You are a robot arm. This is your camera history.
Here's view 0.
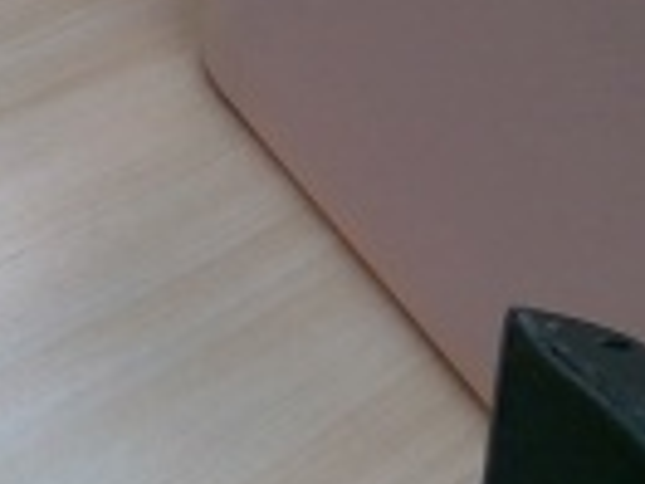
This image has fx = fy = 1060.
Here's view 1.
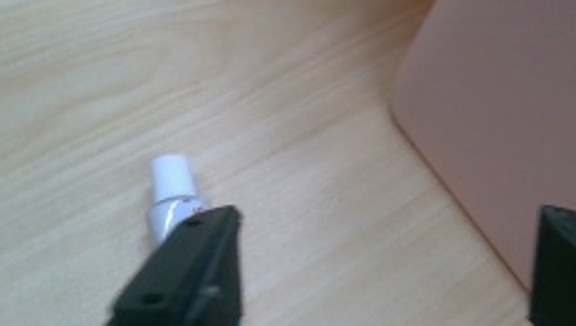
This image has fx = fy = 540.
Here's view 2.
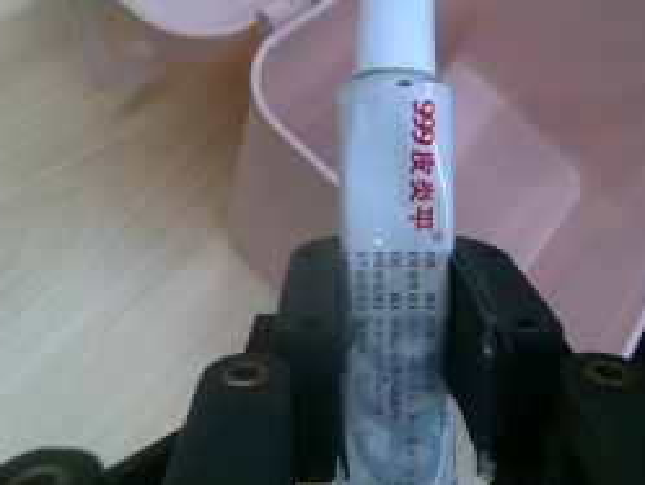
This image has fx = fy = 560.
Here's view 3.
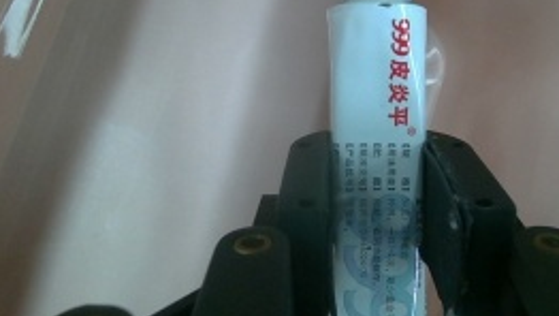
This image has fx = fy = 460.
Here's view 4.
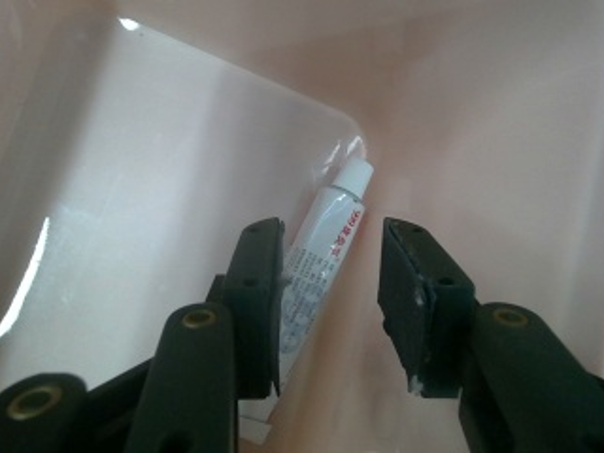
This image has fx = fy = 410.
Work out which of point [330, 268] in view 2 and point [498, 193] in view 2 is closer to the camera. point [330, 268] in view 2
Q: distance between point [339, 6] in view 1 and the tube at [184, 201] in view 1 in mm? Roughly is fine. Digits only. 128
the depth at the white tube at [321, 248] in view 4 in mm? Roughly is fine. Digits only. 174
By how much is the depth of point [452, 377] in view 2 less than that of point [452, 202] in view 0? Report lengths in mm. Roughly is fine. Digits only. 94
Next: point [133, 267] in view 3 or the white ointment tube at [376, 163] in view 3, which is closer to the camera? white ointment tube at [376, 163] in view 3
